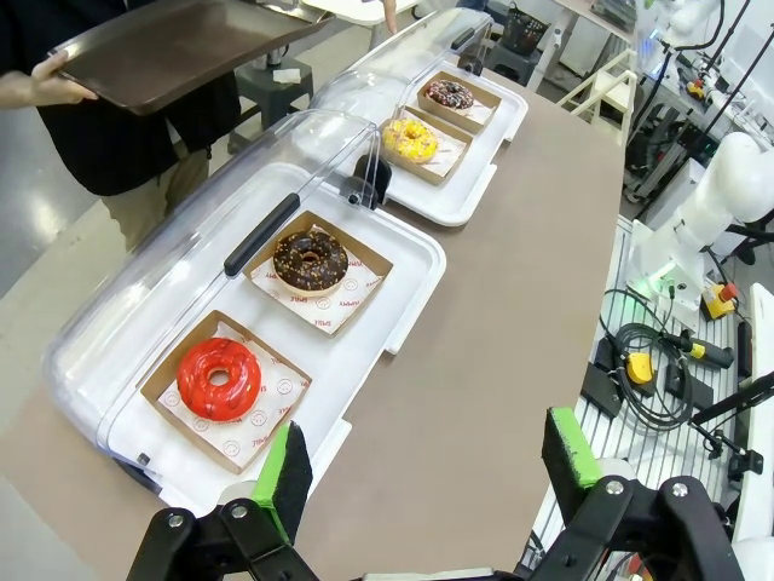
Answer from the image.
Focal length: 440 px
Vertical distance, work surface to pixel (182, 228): 15.1 cm
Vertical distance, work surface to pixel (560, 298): 0.0 cm
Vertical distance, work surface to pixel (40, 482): 0.0 cm
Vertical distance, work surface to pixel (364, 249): 2.2 cm
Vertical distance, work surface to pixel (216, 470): 1.5 cm
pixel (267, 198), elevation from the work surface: 17.3 cm
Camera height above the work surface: 48.1 cm
